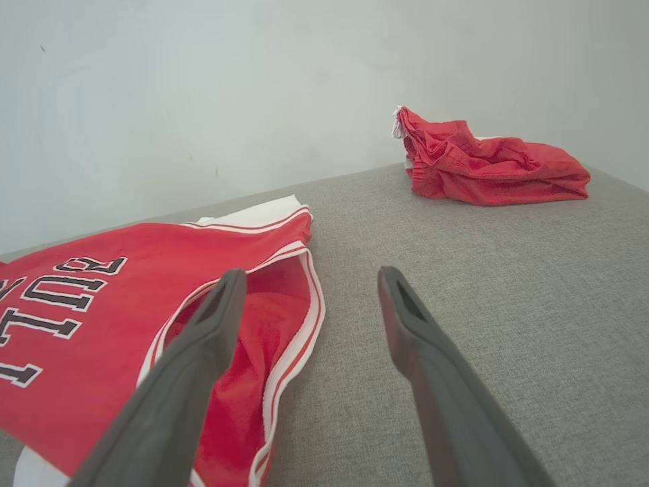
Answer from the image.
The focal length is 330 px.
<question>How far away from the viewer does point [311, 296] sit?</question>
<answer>Estimated at 8.4 inches.</answer>
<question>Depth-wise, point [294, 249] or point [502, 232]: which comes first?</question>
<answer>Should be point [294, 249].</answer>
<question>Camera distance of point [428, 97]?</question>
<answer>Maybe 22.5 inches.</answer>
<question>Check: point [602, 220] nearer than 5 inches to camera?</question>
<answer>no</answer>
